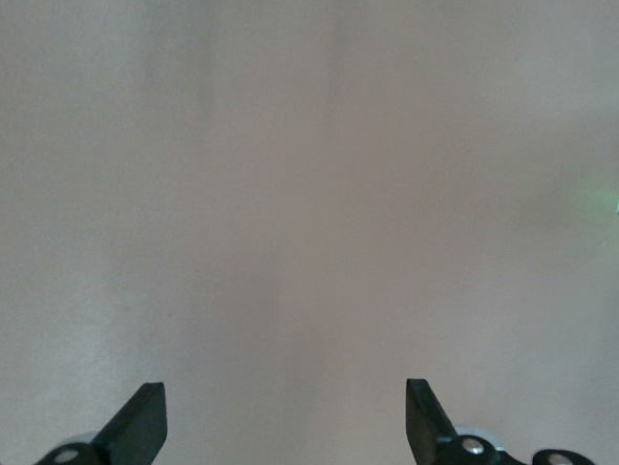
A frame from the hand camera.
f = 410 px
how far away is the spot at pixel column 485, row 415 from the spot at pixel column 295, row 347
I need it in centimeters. 28.9 centimetres
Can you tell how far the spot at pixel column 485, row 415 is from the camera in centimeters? 50.3 centimetres
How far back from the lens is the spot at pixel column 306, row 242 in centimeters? 36.3 centimetres
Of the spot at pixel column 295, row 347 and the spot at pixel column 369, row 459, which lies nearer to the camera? the spot at pixel column 295, row 347
